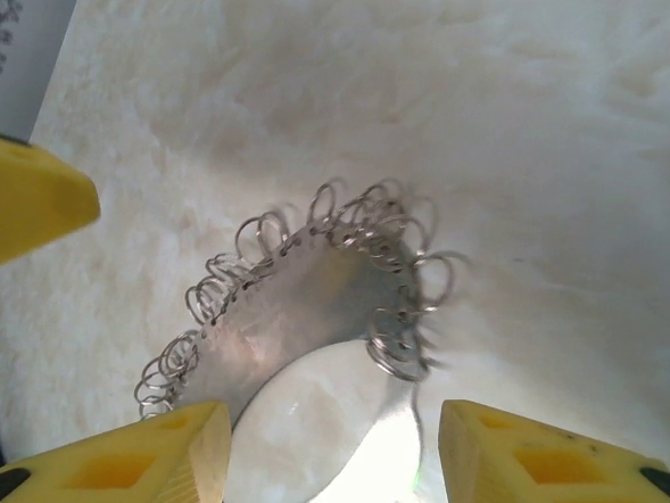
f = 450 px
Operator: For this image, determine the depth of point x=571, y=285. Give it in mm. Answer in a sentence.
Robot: Along the camera's viewing axis, point x=571, y=285 is 134 mm out.
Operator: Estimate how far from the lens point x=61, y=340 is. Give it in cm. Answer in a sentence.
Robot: Measured from the camera, point x=61, y=340 is 35.0 cm away.
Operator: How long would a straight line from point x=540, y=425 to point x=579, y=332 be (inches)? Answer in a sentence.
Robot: The 3D distance between point x=540, y=425 and point x=579, y=332 comes to 2.6 in.
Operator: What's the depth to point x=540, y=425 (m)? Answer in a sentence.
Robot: The z-distance from the camera to point x=540, y=425 is 0.077 m.
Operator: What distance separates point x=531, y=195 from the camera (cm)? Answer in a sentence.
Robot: The camera sees point x=531, y=195 at a depth of 14.6 cm.
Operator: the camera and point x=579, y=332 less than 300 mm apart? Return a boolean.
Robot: true
